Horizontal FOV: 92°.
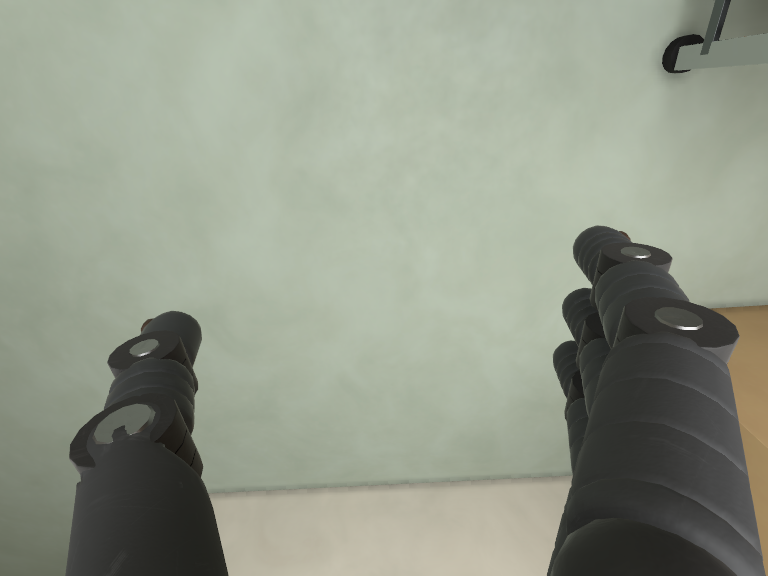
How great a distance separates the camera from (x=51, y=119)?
1103 mm

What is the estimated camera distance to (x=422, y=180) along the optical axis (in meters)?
1.193

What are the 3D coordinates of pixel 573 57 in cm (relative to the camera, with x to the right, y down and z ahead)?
(53.4, -64.9, 103.7)

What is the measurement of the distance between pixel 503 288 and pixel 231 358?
1.130m

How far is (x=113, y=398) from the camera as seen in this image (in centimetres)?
9.4

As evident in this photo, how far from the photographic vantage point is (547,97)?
108.3cm

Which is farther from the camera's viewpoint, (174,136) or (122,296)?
(122,296)

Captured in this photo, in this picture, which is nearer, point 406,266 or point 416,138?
point 416,138

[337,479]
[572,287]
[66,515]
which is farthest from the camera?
[66,515]

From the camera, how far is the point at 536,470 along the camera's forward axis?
1.876 meters

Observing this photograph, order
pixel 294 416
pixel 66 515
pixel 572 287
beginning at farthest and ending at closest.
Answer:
pixel 66 515 → pixel 294 416 → pixel 572 287

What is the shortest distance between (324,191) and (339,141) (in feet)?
0.538

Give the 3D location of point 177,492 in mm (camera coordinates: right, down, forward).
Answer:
(-39, 39, 70)

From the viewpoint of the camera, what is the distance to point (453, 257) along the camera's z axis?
1.321 metres

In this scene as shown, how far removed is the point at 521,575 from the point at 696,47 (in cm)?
191.0

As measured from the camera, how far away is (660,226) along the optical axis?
1.271 meters

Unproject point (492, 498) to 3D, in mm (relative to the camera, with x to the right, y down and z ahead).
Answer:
(536, 1040, 1818)

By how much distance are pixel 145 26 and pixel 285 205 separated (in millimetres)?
585

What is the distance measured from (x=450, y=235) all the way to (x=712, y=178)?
85.8 cm

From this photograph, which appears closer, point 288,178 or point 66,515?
point 288,178

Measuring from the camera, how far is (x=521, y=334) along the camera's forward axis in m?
1.480

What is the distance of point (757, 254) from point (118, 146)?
2.195 metres

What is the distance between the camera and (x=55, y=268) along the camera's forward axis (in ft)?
4.369
